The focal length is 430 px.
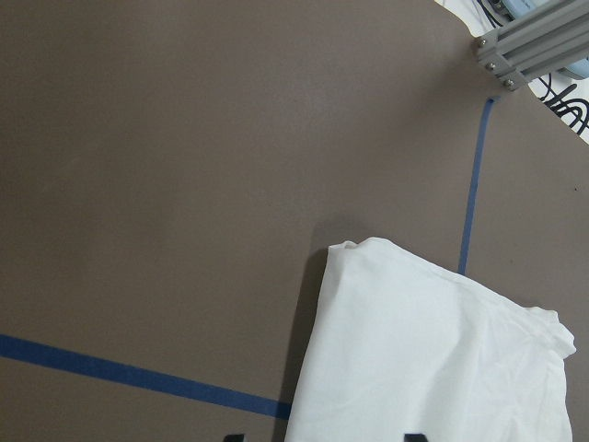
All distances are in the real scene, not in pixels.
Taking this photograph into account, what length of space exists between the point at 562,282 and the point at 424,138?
0.819 ft

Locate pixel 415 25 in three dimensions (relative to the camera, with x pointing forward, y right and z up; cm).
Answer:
(40.9, 11.5, 18.9)

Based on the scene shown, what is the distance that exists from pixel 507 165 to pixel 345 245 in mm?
248

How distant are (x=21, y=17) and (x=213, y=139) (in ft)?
0.40

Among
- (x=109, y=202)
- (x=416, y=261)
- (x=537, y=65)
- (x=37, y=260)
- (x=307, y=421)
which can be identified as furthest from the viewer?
(x=537, y=65)

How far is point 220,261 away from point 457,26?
359 mm

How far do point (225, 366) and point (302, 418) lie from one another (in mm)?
63

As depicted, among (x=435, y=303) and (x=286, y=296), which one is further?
(x=435, y=303)

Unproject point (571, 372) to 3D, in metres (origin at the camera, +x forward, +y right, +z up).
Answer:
(0.462, 0.300, -0.162)

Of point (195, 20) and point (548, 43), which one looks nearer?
point (195, 20)

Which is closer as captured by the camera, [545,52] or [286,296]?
[286,296]

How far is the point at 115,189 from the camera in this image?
0.25 m

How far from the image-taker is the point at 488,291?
378 mm

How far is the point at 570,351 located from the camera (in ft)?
1.42

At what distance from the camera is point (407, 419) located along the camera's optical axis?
0.32m

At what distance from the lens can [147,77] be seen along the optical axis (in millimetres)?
265

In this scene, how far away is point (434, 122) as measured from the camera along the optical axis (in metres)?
0.40

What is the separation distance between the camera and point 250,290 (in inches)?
11.06

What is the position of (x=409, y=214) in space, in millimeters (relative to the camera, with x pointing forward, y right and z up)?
(369, 99, 8)

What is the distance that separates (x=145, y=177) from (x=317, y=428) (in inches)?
7.69

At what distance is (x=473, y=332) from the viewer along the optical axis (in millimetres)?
358

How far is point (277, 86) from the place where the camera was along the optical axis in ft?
1.03

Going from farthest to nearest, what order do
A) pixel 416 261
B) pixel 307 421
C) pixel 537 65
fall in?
pixel 537 65 → pixel 416 261 → pixel 307 421
